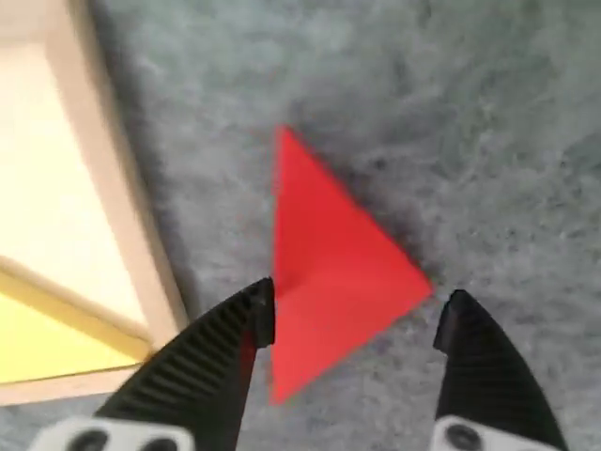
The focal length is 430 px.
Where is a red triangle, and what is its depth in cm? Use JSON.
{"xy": [345, 281], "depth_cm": 13.4}
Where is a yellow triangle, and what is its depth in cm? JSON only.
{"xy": [51, 338], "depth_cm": 13.9}
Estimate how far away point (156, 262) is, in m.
0.129
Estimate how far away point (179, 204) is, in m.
0.131
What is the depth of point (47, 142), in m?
0.122
